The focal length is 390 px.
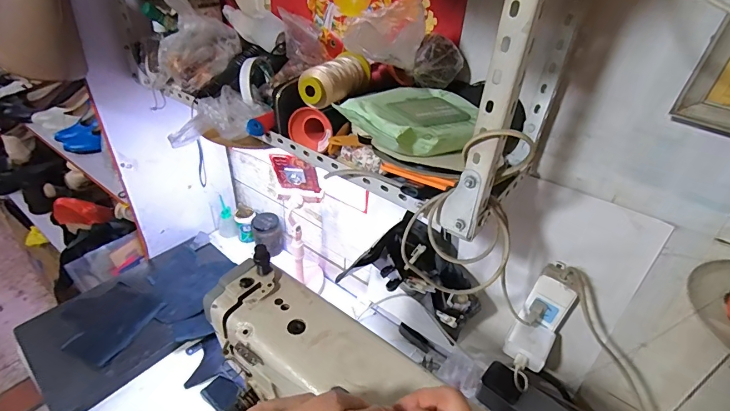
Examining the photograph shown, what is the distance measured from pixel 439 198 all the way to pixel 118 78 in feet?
2.20

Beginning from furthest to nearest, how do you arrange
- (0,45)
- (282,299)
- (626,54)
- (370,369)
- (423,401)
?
(0,45), (626,54), (282,299), (370,369), (423,401)

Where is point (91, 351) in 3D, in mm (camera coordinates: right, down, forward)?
(-518, 278, 741)

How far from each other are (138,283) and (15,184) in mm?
952

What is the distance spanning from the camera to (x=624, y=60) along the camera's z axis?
0.41m

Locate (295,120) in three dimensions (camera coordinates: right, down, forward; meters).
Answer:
(-0.090, -0.110, 0.509)

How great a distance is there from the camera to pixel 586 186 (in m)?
0.49

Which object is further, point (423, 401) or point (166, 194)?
point (166, 194)

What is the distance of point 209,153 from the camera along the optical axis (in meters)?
0.96

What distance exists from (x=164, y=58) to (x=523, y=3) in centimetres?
59.8

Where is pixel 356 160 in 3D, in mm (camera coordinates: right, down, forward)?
(-10, -56, 483)

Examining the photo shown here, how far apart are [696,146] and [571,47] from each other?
0.16 meters

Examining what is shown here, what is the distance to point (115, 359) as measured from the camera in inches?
28.60

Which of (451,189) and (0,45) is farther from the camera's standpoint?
(0,45)

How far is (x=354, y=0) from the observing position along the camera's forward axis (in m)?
0.57

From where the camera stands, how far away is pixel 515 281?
620 millimetres

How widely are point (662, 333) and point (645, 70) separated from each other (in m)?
0.34

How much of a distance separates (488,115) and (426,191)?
105 millimetres

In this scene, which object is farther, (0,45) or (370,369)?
(0,45)

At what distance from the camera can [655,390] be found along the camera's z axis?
1.806 feet

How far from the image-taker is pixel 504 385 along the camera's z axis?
598 millimetres

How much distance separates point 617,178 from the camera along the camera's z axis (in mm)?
465

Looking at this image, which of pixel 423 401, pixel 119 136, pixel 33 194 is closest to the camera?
pixel 423 401
